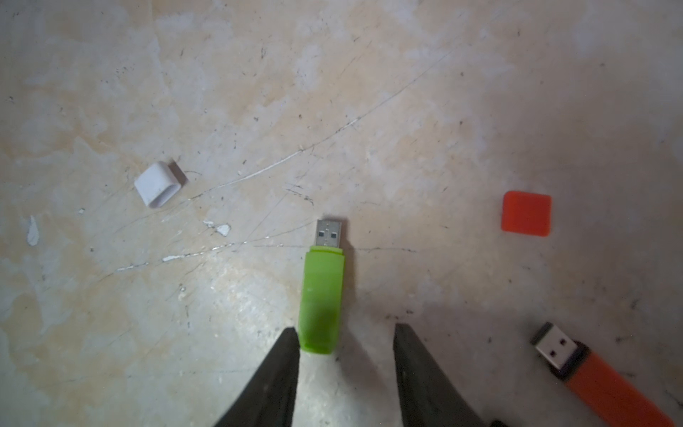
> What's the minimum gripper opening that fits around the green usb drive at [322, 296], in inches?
0.7in
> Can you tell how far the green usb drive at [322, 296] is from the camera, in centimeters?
11.1cm
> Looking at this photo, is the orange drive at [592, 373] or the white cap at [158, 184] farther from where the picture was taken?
The white cap
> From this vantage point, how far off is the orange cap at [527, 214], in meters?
0.106m
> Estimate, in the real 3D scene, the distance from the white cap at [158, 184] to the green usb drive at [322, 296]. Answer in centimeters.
10.3cm
